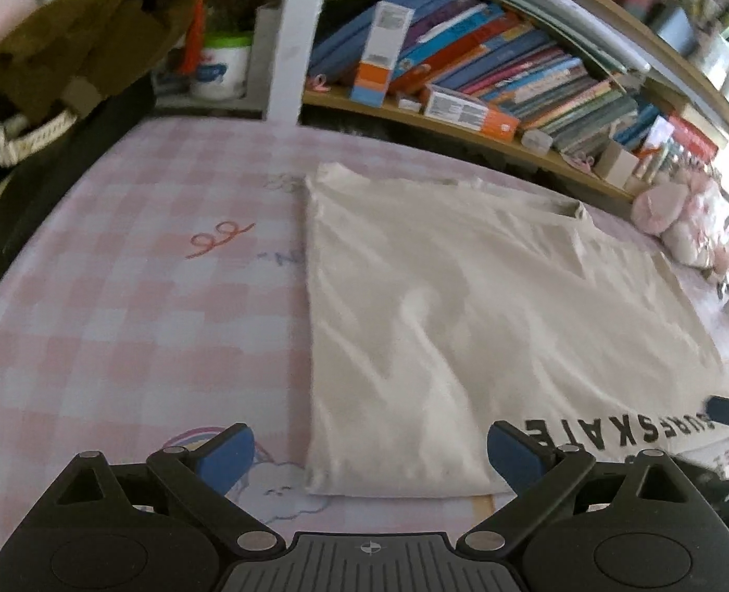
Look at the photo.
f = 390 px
Prompt: When you look at this photo, can you tell me which of the two, the folded shirt near x=450, y=307 or the point at x=531, y=196, is positioned farther away from the camera that took it?
Response: point at x=531, y=196

Prompt: How far is the bed near x=127, y=307 away from the point at x=250, y=481 in cm? No need to be exact. Just the number.
Response: 13

Prompt: Please give distance of the shelf near x=476, y=130 from the folded shirt near x=450, y=307. (Unit: cm) No need to be exact. Just the number.
Response: 36

Prompt: In terms of distance from the camera, does the bed near x=127, y=307 exceed the shelf near x=476, y=130? Answer yes or no.
Response: No

Prompt: Let me know the depth of the point at x=260, y=46. (Unit: cm) No need to be exact. Just the number.
Response: 43

Prompt: Need depth of the point at x=353, y=133 from the camera. (Unit: cm) No need to be exact. Just the number.
Response: 52

